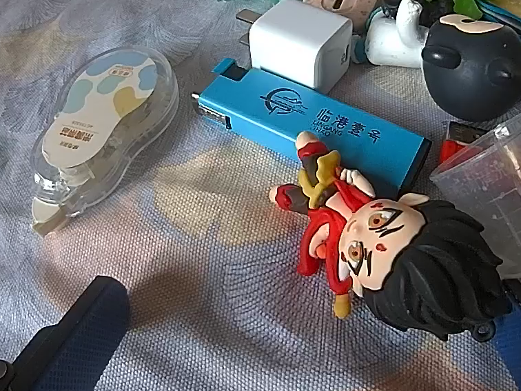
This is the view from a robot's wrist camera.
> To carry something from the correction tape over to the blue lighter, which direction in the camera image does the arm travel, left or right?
Right.
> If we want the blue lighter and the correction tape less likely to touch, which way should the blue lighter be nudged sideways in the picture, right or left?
Right.
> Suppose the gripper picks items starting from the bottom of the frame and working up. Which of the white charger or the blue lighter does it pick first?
The blue lighter.
